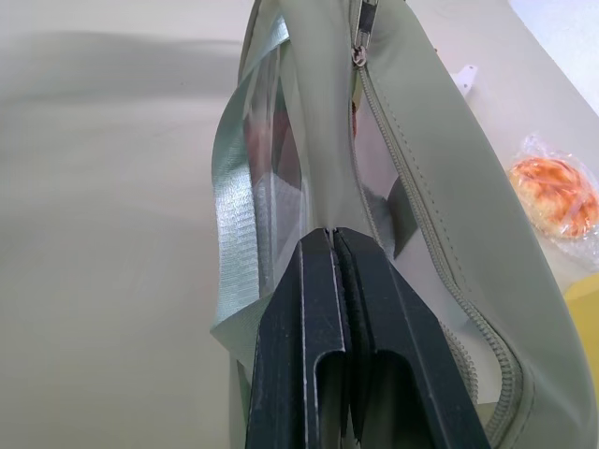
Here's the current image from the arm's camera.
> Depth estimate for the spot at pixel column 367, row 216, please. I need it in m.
0.100 metres
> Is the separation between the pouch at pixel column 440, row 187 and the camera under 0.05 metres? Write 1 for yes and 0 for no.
0
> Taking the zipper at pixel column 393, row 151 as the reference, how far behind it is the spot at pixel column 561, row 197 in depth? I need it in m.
0.259 metres
